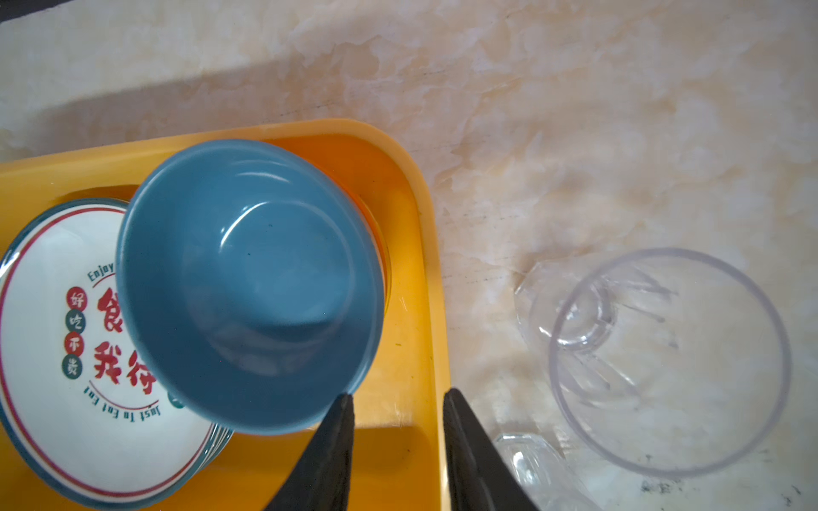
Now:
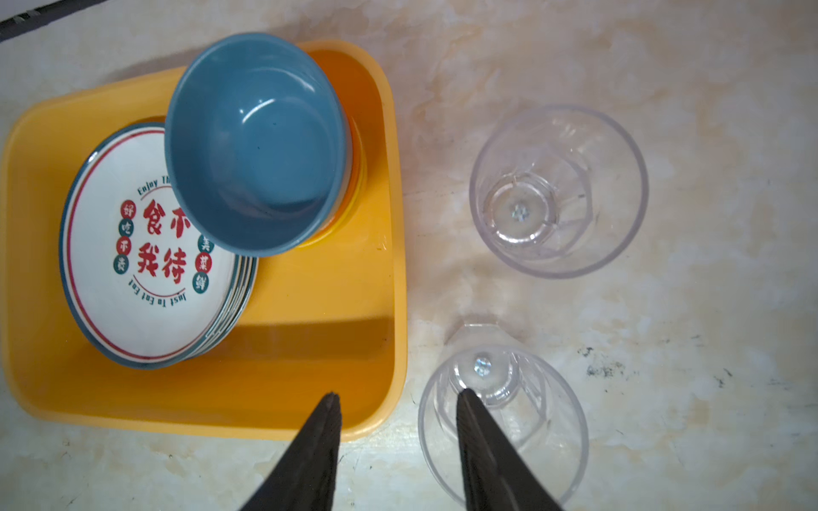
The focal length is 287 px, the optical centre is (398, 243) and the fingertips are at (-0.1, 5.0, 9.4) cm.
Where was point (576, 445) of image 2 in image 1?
out of view
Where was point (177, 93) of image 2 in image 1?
[131, 214]
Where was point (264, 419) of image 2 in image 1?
out of view
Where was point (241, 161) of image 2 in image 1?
[224, 278]
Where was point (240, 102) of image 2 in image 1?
[218, 216]
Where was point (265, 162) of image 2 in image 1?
[256, 274]
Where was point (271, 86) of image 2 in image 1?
[262, 190]
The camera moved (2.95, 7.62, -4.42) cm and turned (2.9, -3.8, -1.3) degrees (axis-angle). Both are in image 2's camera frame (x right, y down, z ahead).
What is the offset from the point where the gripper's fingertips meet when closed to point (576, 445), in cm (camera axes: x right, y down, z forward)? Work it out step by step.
In image 1: out of view, so can't triangulate
Estimated depth ≈ 16.8 cm
Right of the camera ≈ 10.5 cm
Down from the camera ≈ 11.1 cm
Offset = (right, down, depth) - fingertips = (10.5, 11.1, 16.8) - (-0.1, 5.0, 9.4) = (10.6, 6.1, 7.4) cm
Is that point where the fingertips would close? no
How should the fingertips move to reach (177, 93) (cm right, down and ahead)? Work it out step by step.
In image 1: (131, 214)
Lens distortion: small
Without the rotation = (131, 214) rotated by (-2.9, 3.8, 1.3) degrees = (166, 224)
Shift in y = 224 - 93 = 131 px
Pixels from centre = 224 - 243 = -19 px
Depth = (focal length × move down - pixels from centre × move ahead) / shift = (287 × 7.62 - (-19) × (-4.42)) / 131 = (2186.94 - 83.98) / 131 = 2102.96 / 131 = 16.1 cm
Right of the camera ≈ -12.5 cm
Down from the camera ≈ -7.9 cm
Offset = (right, down, depth) - fingertips = (-12.5, -7.9, 16.1) - (-0.1, 5.0, 9.4) = (-12.4, -12.9, 6.7) cm
Is that point where the fingertips would close? no
